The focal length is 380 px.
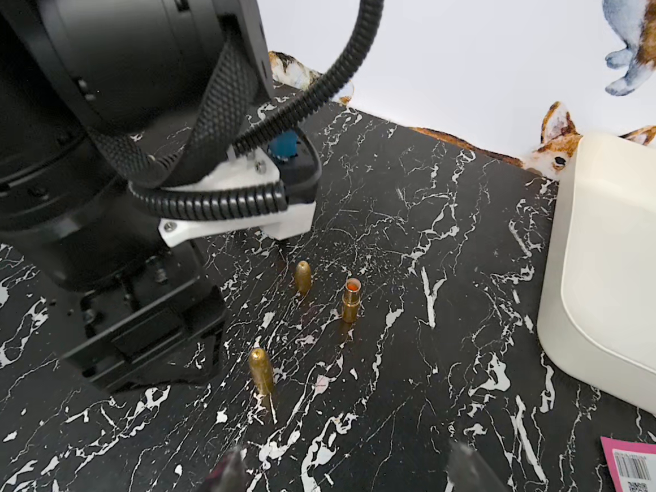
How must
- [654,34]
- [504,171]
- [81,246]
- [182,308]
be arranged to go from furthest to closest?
[504,171] > [654,34] > [182,308] > [81,246]

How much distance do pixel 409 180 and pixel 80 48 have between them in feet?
1.66

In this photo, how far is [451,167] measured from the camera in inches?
23.34

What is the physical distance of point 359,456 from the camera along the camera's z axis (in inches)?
13.64

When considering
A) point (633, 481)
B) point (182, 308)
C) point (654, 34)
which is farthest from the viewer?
point (654, 34)

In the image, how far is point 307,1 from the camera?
627 millimetres

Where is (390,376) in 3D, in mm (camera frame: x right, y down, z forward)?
(66, 128, 391)

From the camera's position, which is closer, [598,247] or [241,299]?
[241,299]

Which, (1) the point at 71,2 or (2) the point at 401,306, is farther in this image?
(2) the point at 401,306

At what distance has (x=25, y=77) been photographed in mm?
120

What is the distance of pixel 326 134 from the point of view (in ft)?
2.07

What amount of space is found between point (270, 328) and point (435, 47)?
458 millimetres

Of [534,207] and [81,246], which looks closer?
[81,246]

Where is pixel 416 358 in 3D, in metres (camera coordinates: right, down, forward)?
(0.097, 0.114, 0.403)

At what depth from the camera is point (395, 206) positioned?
0.54 metres

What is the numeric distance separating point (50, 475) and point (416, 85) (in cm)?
64.4

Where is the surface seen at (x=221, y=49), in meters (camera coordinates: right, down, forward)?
(-0.029, -0.051, 0.108)

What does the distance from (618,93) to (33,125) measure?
636mm

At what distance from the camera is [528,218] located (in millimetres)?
532

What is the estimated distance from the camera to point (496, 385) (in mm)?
387

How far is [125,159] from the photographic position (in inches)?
5.22

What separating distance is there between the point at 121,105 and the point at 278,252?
0.37m

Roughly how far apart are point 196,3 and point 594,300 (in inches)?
20.36
